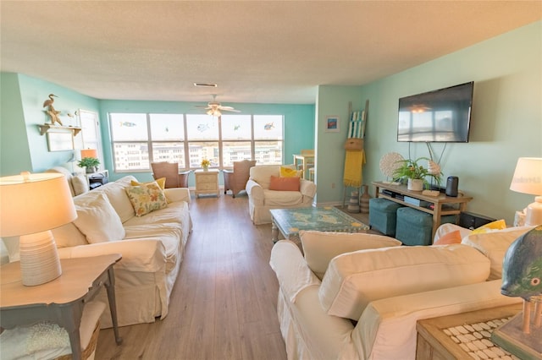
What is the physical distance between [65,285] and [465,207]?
11.8 ft

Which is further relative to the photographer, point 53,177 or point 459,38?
point 459,38

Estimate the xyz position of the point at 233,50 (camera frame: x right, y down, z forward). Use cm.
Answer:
(-40, -138, 264)

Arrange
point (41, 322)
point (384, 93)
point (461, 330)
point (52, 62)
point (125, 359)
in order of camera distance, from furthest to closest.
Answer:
1. point (384, 93)
2. point (52, 62)
3. point (125, 359)
4. point (41, 322)
5. point (461, 330)

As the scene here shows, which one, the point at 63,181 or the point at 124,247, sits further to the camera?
the point at 124,247

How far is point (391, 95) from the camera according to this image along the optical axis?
157 inches

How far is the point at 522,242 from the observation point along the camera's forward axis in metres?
0.67

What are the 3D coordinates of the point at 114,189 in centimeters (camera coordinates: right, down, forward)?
(-174, 11, 277)

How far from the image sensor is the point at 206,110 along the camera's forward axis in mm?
6375

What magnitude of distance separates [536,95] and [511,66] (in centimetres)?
39

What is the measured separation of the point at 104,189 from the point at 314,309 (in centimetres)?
257

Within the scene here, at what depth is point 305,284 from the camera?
1.23m

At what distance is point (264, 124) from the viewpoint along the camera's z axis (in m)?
6.95

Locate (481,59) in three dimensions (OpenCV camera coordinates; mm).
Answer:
(2233, -1280, 2633)

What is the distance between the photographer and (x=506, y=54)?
7.92 feet

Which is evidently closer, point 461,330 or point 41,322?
point 461,330

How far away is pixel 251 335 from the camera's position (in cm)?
171

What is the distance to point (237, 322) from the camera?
1838 millimetres

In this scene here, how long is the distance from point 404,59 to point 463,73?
0.66 metres

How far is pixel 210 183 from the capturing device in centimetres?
577

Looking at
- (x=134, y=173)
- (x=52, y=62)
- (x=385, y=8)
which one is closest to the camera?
(x=385, y=8)

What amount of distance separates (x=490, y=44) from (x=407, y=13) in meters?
1.32

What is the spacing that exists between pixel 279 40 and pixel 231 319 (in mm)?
2486
